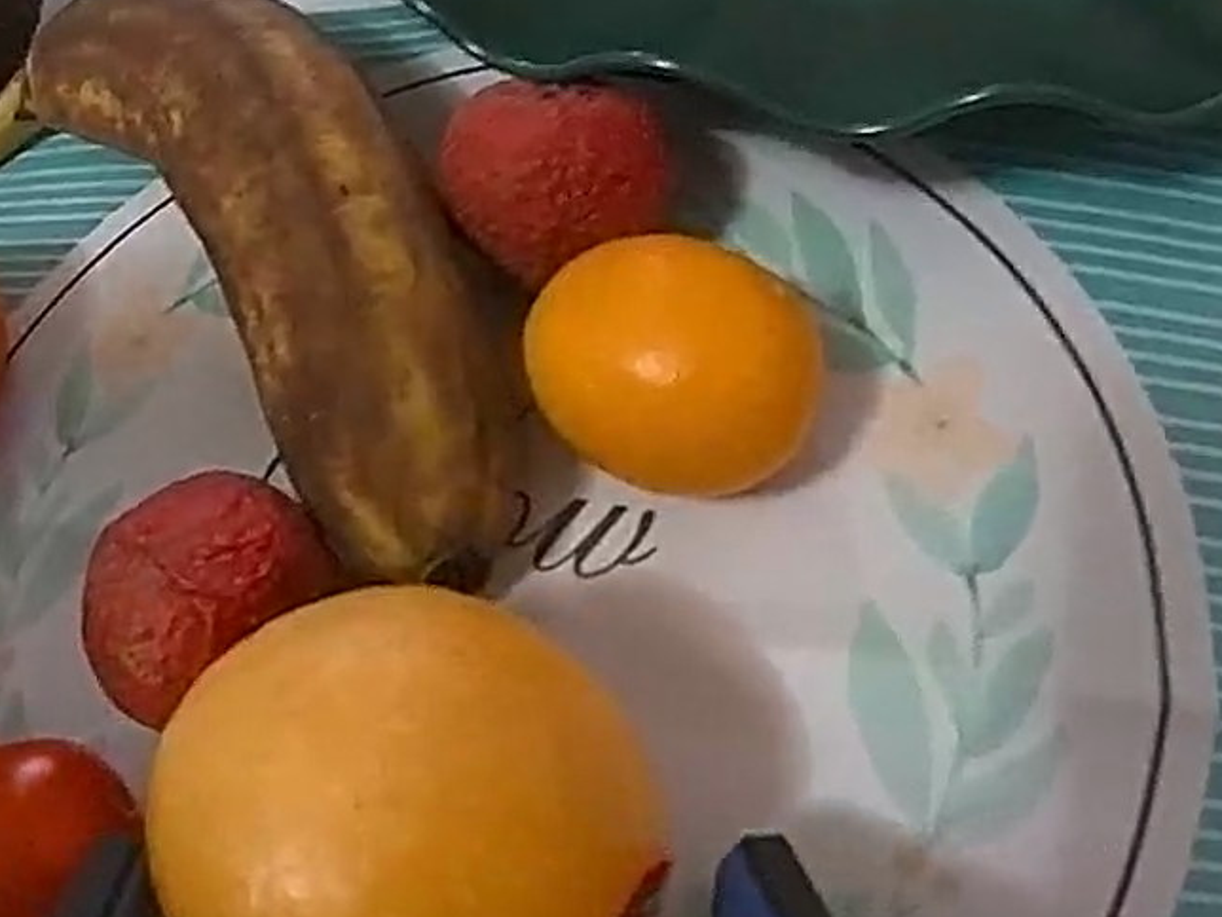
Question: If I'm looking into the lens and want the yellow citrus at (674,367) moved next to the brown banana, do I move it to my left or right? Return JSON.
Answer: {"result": "right"}

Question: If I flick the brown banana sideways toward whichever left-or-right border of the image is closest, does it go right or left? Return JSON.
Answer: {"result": "left"}

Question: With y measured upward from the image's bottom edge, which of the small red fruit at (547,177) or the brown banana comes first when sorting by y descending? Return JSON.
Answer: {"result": "the small red fruit"}

